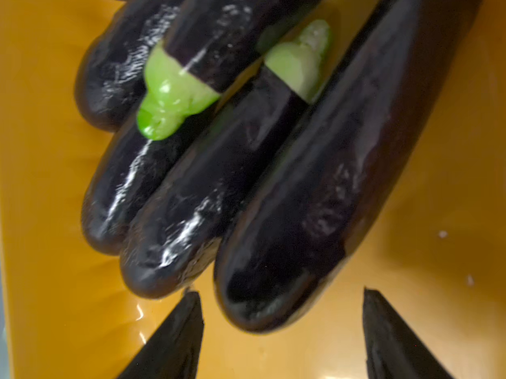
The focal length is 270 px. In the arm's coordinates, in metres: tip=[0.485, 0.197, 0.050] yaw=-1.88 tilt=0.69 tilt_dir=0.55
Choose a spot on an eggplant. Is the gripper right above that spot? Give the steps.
Eggplant: pixel (347, 164)
Where the gripper would land: (276, 309)
Error right in the image ≈ 0.026 m
Error up in the image ≈ 0.048 m
Image right, in the arm's axes = (cos(yaw), sin(yaw)) = (cos(-1.88), sin(-1.88)) = (-0.304, -0.953)
Image up, in the arm's axes = (-sin(yaw), cos(yaw)) = (0.953, -0.304)
Move = error right * image right + error up * image up = 0.026 * (-0.304, -0.953) + 0.048 * (0.953, -0.304) = (0.038, -0.039) m
New position = tip + move = (0.485, 0.197) + (0.038, -0.039) = (0.523, 0.158) m
Length of the move = sqrt(0.038^2 + (-0.039)^2) = 0.054 m
Lined up (within 0.02 m)? 0.054 >= 0.02, so no
